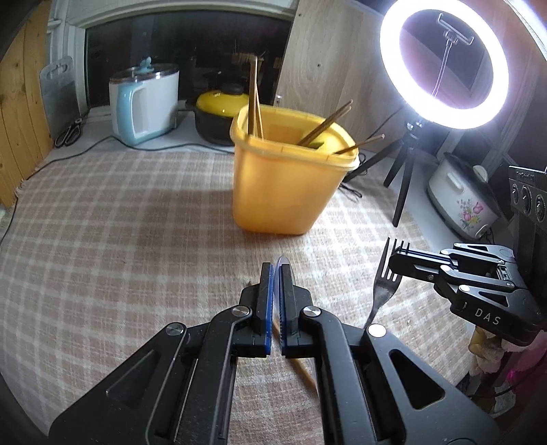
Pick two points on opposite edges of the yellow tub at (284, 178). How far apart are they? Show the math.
Actual span ≈ 12.5 cm
Edges: (234, 169), (351, 169)
Span in the image = 351 - 234 = 117 px
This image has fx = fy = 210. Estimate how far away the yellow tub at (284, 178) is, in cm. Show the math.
Depth = focal length · actual span / span in the image = 210 · 12.5 / 117 = 22.4 cm
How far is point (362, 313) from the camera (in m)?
0.239
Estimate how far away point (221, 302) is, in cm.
21.3
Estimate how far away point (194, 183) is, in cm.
32.3
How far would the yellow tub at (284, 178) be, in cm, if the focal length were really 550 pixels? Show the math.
Depth = focal length · actual span / span in the image = 550 · 12.5 / 117 = 58.8 cm
